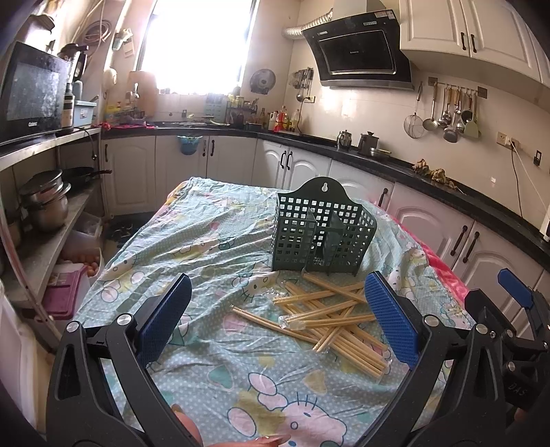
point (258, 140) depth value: 166.8 cm
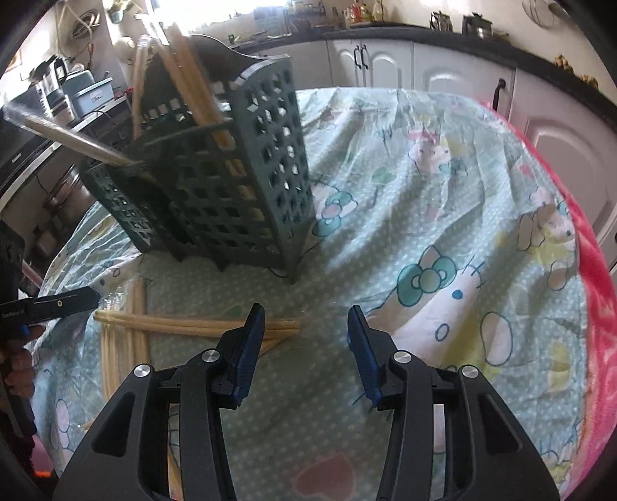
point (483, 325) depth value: 10.6 cm
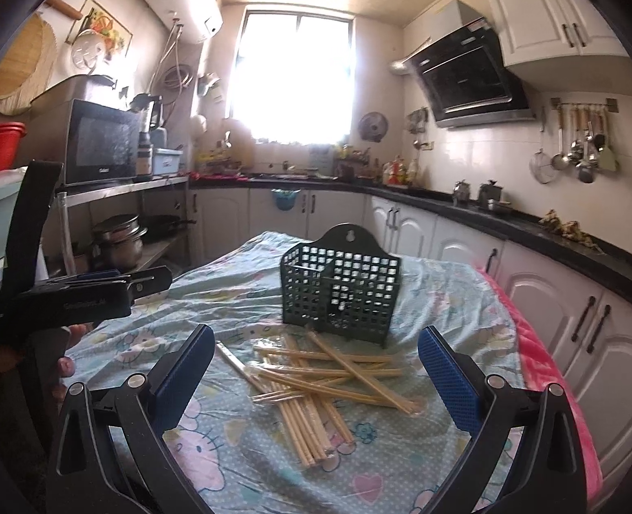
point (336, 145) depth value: 209.4 cm
